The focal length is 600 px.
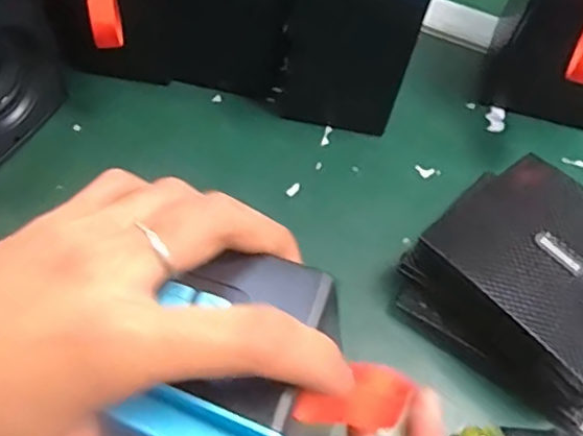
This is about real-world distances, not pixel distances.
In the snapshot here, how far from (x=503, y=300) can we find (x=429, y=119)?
16.1 centimetres

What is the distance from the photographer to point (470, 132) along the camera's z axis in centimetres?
46.1

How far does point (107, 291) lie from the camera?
0.556 ft

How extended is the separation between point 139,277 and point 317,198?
254 millimetres

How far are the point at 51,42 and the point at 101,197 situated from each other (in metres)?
0.247

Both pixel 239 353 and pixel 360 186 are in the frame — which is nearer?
pixel 239 353

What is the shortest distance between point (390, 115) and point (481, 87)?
0.090 m

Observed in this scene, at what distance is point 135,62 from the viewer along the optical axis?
444 mm

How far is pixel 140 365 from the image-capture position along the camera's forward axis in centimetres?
16.3

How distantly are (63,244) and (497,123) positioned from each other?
369mm

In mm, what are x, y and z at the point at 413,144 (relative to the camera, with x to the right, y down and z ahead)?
(84, -53, 450)

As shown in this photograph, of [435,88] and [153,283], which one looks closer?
[153,283]

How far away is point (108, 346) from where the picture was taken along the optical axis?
0.159 meters

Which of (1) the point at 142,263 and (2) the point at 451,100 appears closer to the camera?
(1) the point at 142,263

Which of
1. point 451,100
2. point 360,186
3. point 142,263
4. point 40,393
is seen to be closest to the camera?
point 40,393

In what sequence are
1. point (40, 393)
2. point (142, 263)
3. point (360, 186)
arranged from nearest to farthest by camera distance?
point (40, 393)
point (142, 263)
point (360, 186)

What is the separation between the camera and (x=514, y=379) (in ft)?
1.248

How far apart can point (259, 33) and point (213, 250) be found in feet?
0.934

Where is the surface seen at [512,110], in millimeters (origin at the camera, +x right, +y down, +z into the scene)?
(160, -81, 478)

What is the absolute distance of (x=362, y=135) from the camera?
45.1cm

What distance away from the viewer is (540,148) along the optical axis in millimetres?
459

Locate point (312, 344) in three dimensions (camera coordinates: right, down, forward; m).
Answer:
(0.005, 0.037, 0.182)

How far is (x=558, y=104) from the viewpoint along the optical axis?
1.532 ft
